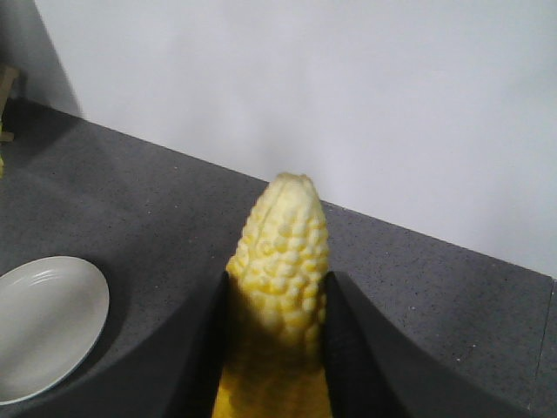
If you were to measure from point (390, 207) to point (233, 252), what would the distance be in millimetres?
227

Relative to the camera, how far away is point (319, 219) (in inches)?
4.44

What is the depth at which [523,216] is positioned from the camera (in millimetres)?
501

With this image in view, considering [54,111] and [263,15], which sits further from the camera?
[54,111]

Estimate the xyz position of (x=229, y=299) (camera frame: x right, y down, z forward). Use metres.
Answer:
(-0.013, 0.026, 0.108)

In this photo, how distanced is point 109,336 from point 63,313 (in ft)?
0.235

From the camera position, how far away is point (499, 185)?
491mm

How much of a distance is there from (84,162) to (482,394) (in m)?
0.815

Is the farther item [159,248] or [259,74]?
[159,248]

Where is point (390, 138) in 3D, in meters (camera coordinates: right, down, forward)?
(0.132, -0.068, 0.522)

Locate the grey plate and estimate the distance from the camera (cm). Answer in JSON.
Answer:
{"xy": [43, 323], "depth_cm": 54.8}

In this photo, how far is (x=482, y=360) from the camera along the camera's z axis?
0.474m

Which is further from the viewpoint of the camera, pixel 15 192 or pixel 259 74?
pixel 15 192

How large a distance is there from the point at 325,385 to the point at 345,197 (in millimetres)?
525

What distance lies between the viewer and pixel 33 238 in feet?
2.186

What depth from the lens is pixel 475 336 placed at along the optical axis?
49.3 centimetres

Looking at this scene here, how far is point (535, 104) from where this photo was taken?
1.350ft

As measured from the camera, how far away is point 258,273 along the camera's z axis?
0.354 ft
